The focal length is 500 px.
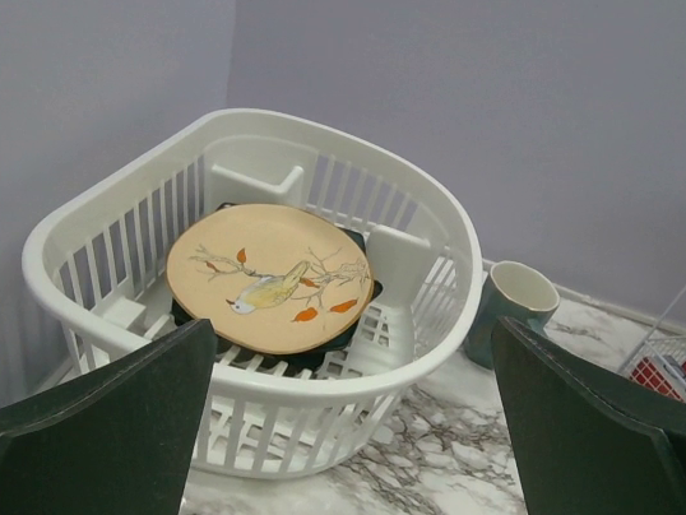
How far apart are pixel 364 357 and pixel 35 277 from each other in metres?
0.327

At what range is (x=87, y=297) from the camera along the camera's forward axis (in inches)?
16.92

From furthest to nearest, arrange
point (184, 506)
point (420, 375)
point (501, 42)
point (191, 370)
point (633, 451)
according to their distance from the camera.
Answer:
point (501, 42) → point (184, 506) → point (420, 375) → point (191, 370) → point (633, 451)

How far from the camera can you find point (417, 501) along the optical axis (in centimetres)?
43.2

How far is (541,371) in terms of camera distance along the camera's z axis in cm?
10.6

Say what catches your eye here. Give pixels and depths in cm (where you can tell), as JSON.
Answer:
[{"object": "basket", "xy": [445, 212], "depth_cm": 55.5}, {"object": "plate", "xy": [269, 277], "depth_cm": 52.2}, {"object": "mug", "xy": [511, 307]}]

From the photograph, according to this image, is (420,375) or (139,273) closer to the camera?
(420,375)

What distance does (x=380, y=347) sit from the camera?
56.6cm

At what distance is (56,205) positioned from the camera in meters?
0.439

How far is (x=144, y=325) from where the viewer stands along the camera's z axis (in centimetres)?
47.9

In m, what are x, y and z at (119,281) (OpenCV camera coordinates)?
(-0.205, 0.022, 0.469)

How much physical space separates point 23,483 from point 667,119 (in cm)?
75.2

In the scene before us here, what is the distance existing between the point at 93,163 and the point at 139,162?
5.1 cm

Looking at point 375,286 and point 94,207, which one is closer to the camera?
point 94,207

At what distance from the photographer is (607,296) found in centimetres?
78.1

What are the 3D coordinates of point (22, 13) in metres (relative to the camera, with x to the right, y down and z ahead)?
(-0.210, -0.160, 0.341)

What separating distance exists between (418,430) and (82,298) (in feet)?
1.087

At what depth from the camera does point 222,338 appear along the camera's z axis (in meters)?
0.452
